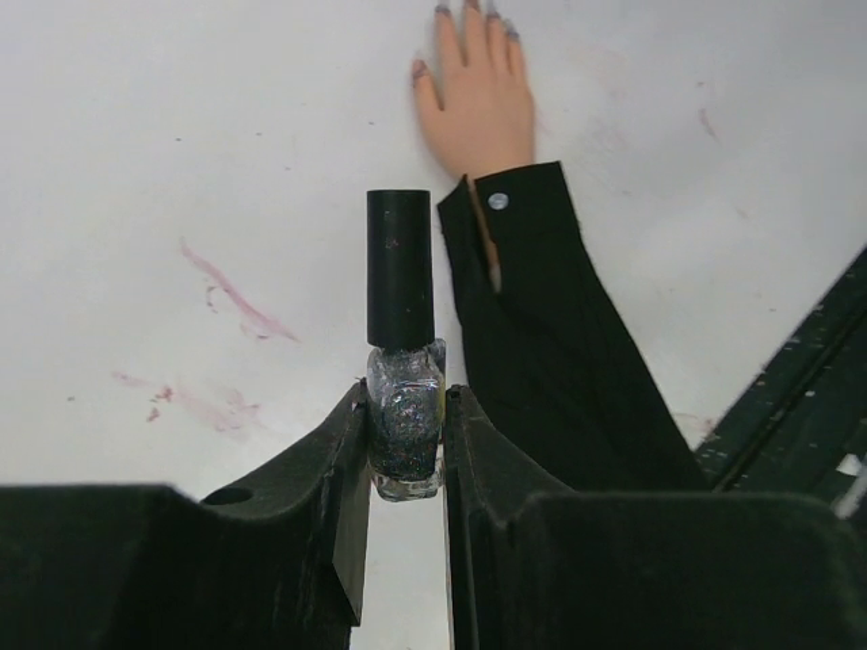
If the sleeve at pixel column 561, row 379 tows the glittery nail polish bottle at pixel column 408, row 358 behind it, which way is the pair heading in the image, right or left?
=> Right
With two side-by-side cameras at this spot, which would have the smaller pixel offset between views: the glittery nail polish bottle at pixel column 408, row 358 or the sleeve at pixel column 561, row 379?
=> The sleeve
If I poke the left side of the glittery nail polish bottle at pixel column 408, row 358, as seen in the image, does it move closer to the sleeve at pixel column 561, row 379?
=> Yes
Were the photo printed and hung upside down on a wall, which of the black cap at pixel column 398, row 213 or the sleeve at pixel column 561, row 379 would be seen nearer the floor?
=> The black cap
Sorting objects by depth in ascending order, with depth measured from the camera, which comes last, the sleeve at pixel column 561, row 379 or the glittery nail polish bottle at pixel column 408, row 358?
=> The sleeve
